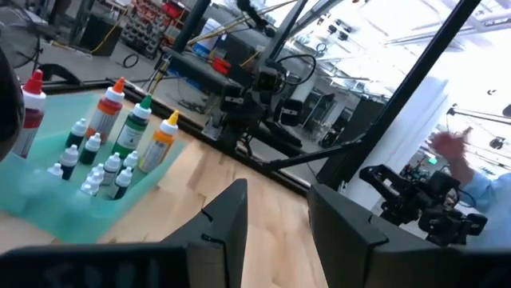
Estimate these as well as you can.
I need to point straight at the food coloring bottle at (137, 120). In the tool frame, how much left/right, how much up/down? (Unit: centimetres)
Go 16.9 centimetres to the left and 2.8 centimetres down.
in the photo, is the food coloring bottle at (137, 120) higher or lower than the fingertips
The food coloring bottle at (137, 120) is higher in the photo.
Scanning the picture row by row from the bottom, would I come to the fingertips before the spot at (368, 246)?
No.
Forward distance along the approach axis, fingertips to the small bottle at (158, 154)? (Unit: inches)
Roughly 9.3 inches.
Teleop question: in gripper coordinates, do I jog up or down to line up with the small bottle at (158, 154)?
In the gripper frame, the vertical direction toward the small bottle at (158, 154) is down.
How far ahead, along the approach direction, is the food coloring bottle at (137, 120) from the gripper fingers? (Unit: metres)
0.233 metres ahead.
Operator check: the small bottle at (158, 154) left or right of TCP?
Left for the small bottle at (158, 154).
